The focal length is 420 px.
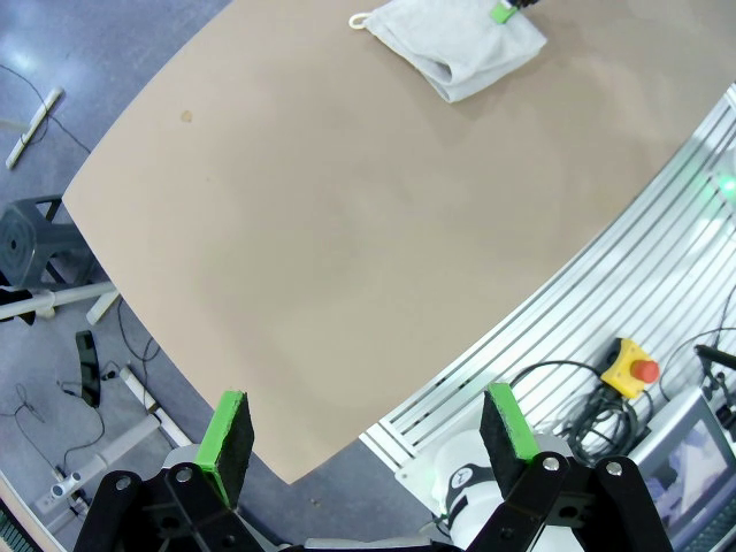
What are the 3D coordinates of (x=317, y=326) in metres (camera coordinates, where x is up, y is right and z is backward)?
(-0.055, -0.064, -0.537)

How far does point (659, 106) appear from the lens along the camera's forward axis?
1.510 ft

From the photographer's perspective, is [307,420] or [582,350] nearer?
[307,420]

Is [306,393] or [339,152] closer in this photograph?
[339,152]

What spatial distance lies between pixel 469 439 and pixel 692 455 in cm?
46.8

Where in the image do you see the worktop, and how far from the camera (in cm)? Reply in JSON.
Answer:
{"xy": [346, 254], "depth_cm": 52.4}

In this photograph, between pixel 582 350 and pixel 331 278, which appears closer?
pixel 331 278

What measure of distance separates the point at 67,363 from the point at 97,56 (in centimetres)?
142.5

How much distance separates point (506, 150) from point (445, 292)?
0.652 feet

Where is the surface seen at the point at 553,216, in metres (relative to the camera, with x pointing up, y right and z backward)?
(0.086, 0.239, -0.495)

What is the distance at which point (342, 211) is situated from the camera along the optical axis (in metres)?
0.519

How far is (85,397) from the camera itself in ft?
5.045

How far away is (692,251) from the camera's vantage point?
1.984 ft

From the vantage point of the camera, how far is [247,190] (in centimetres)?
52.7

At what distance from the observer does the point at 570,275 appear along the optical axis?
2.076ft

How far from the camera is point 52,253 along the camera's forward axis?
3.860ft

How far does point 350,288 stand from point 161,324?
0.286 m

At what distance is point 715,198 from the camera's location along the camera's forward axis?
1.926ft
